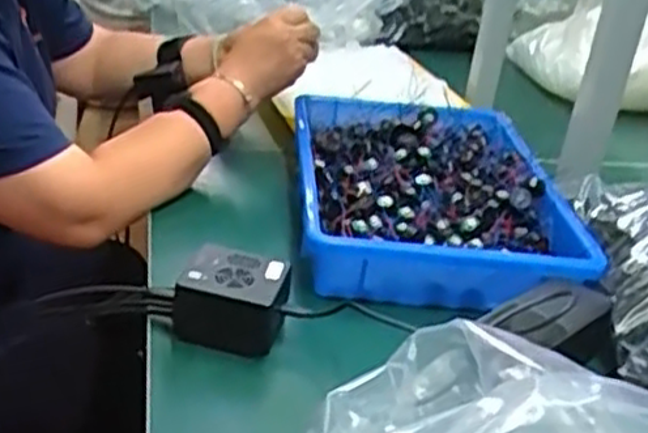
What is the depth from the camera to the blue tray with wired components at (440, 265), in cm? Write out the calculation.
Opposite edges: (300, 228), (605, 254)
Physical size across the view ≈ 30.9 cm
Apparent size = sqrt((605 - 300)^2 + (254 - 228)^2) = 306 px
Focal length ≈ 870 px
Depth = focal length * physical size / apparent size = 870 * 30.9 / 306 = 87.9 cm
